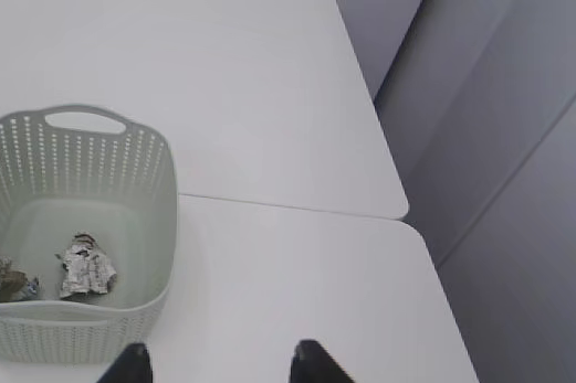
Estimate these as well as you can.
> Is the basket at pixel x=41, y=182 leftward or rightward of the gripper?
left
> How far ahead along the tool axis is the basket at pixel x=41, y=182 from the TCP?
0.397 metres
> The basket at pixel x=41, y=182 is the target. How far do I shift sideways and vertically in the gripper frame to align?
left 0.161 metres, down 0.086 metres
